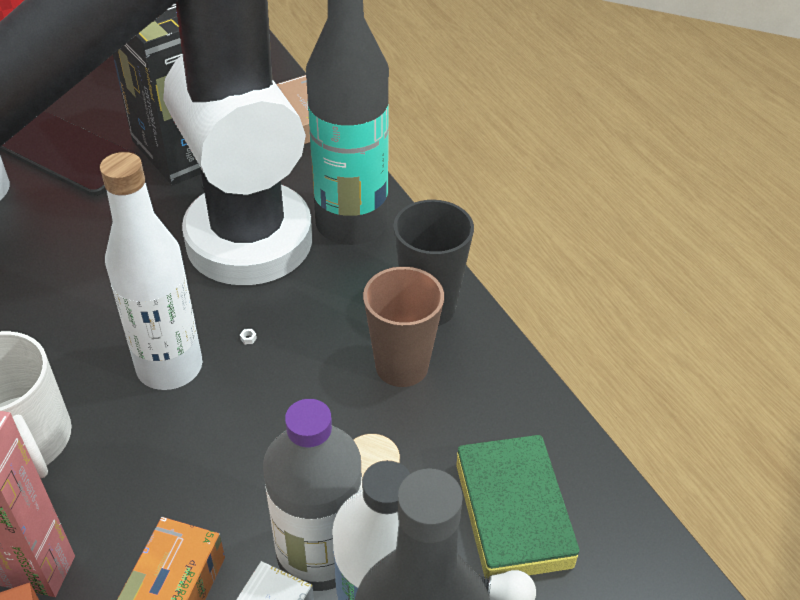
The camera's distance to the bottle @ (309, 490) comes out to 65.9 centimeters.
The cup @ (399, 340) is at a depth of 82.9 centimeters.
The segment joining the cup @ (399, 340) and the spot at (599, 480) has a length of 20.3 centimeters.
The distance from the camera to the mug @ (39, 404) is 78.3 centimeters.
In camera coordinates, the spot at (479, 497) has a depth of 77.8 centimeters.
The distance separating the mug @ (39, 404) and the bottle @ (309, 490) is roughly 26.0 centimeters.
The distance from the camera to the spot at (318, 136) is 92.7 centimeters.
The distance between the lens and the spot at (589, 542) is 78.2 centimeters.
